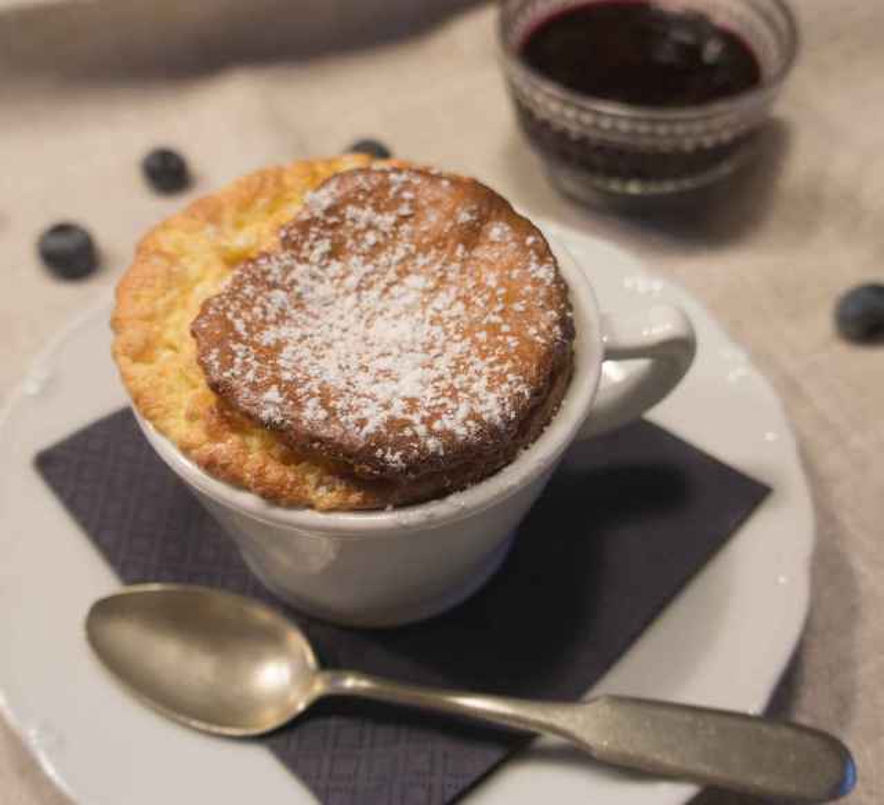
To pick up the spoon bowl at x=205, y=656, how wide is it across?
0.025 metres
how wide the blueberry at x=68, y=250 is?
0.013 metres
Need the spoon bowl at x=205, y=656's length.
Options: 0.012 metres | 0.043 metres | 0.006 metres | 0.023 metres
0.043 metres
Which has the lower depth value, the white ceramic cup or the blueberry at x=68, y=250?
Options: the white ceramic cup | the blueberry
the white ceramic cup
Quick one: depth of the cup handle at x=645, y=377?
Options: 0.125 metres | 0.184 metres | 0.271 metres | 0.085 metres
0.271 metres
